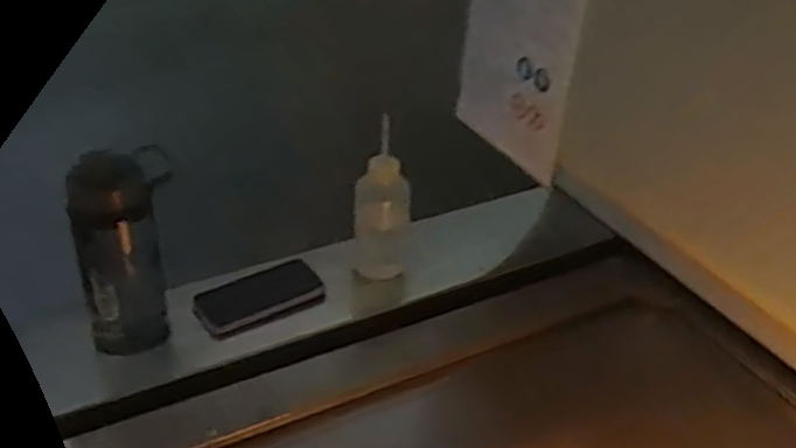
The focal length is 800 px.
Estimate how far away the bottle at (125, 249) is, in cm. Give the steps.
Edges: (118, 151), (118, 354)
True span across the line of sight ≈ 22.0 cm
Span in pixels = 354 - 151 = 203 px
Depth = focal length × true span / span in pixels = 800 × 22.0 / 203 = 86.7 cm
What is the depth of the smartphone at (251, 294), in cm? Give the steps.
Edges: (196, 318), (317, 275)
True span across the line of sight ≈ 15.8 cm
Span in pixels = √((317 - 196)² + (318 - 275)²) = 128 px
Depth = focal length × true span / span in pixels = 800 × 15.8 / 128 = 98.8 cm
